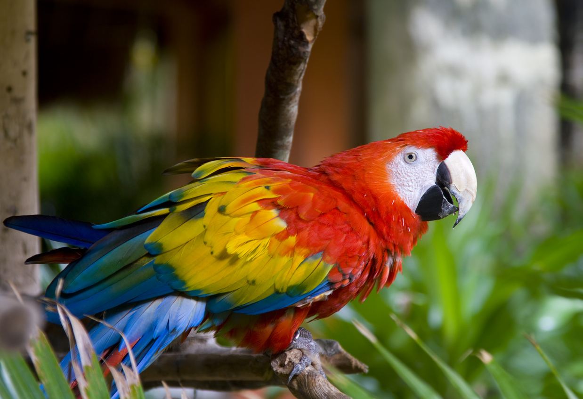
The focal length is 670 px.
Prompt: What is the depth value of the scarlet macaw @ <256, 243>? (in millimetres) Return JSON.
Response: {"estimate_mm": 674}

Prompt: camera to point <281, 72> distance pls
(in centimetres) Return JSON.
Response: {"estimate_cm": 71.5}

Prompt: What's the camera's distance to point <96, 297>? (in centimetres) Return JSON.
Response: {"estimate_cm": 65.4}

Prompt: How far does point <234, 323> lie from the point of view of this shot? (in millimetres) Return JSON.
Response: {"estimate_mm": 717}

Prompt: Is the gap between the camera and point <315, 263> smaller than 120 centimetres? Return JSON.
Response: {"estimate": true}

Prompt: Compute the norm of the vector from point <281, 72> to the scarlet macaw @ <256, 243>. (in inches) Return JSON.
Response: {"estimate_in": 7.3}

